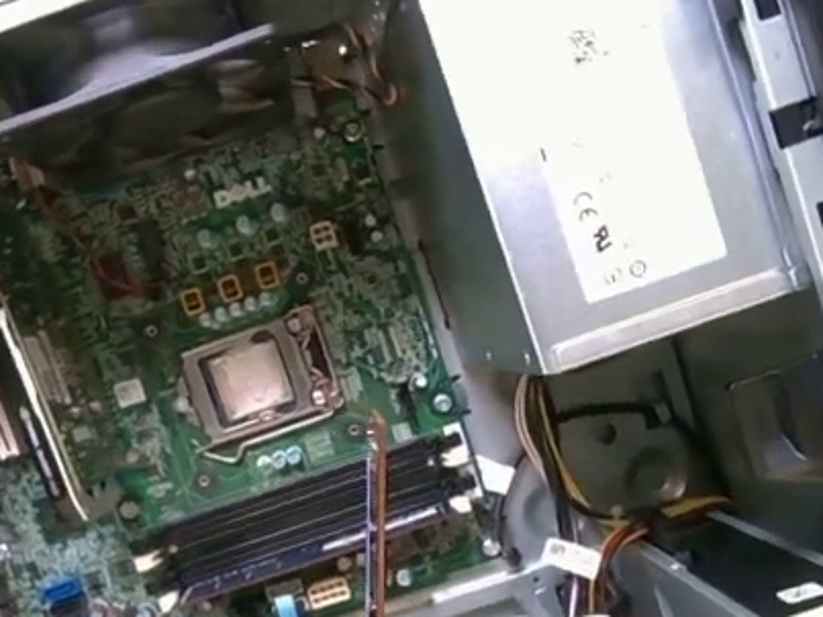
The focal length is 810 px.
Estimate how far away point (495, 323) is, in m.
0.282
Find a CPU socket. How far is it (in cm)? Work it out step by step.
Position in the image: (262, 381)
Opposite edges: (194, 405), (327, 356)
Size in the image = √((327 - 194)² + (405 - 356)²) = 142 px
True size ≈ 6.6 cm
Distance from the camera = focal length · true size / size in the image = 810 · 6.6 / 142 = 37.6 cm
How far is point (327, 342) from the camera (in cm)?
37.8
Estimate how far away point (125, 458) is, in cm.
37.8
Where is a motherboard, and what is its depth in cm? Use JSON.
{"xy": [154, 360], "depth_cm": 38.2}
